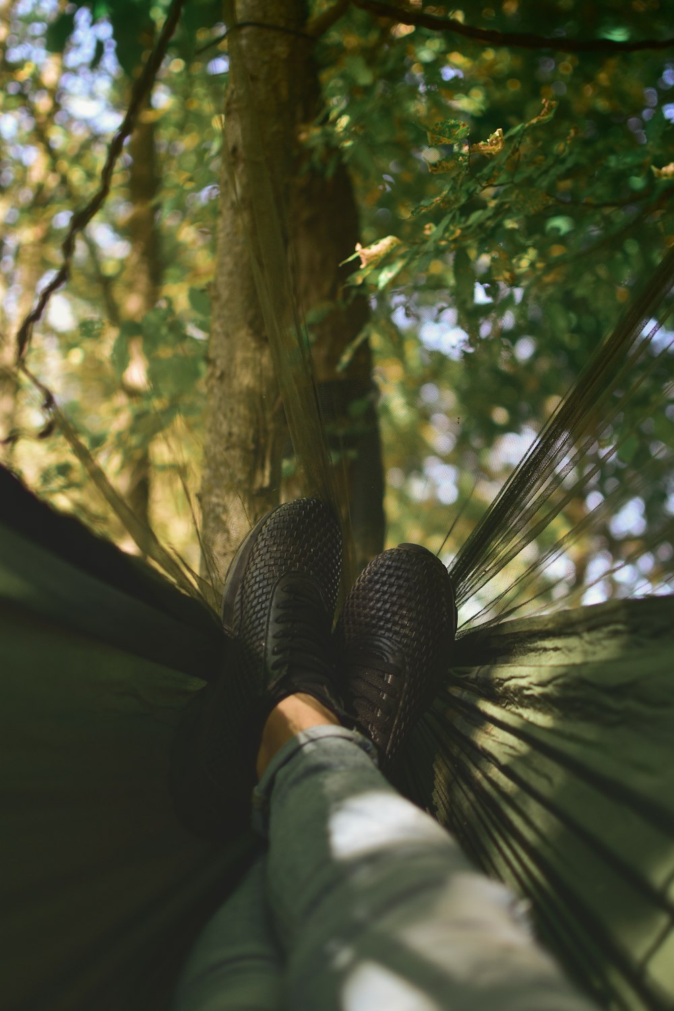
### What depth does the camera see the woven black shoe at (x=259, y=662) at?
0.778 m

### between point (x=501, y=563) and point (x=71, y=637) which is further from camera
point (x=501, y=563)

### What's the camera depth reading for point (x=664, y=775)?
0.652 m

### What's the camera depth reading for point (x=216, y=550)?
0.879 m

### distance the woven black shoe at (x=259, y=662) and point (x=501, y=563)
0.206 m

